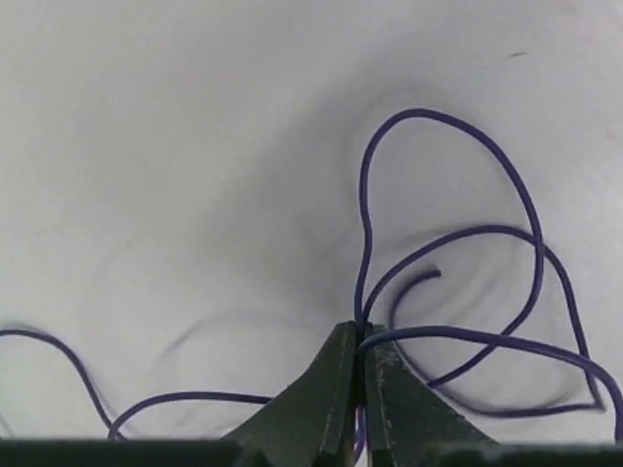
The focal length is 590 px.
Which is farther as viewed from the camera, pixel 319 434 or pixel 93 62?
pixel 93 62

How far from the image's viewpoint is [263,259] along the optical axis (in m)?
0.157

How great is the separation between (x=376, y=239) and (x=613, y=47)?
0.217ft

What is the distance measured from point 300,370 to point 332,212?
50 mm

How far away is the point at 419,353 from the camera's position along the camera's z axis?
153 mm

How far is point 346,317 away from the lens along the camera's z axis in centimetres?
15.6

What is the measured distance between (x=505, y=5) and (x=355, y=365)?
0.077 metres

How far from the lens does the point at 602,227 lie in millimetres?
125

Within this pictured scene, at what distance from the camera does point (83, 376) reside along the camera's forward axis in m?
0.195

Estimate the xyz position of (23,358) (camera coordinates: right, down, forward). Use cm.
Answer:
(-9.6, 4.2, 20.3)

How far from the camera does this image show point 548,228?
13.0 cm

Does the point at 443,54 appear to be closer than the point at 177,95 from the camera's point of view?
Yes

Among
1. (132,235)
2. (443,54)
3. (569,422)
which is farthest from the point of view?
(132,235)

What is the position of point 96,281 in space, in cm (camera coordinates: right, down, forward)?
(-6.3, 1.4, 17.9)

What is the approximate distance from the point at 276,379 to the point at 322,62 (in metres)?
0.090

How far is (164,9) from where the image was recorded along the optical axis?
14.0 cm

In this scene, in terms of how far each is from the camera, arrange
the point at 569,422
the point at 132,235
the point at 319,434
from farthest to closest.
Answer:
1. the point at 132,235
2. the point at 569,422
3. the point at 319,434

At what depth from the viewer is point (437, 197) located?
0.135 m

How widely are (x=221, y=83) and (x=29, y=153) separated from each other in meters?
0.063

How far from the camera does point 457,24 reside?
12.1cm

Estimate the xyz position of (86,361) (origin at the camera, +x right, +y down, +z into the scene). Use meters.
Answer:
(-0.072, 0.041, 0.194)

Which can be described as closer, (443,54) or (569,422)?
(443,54)
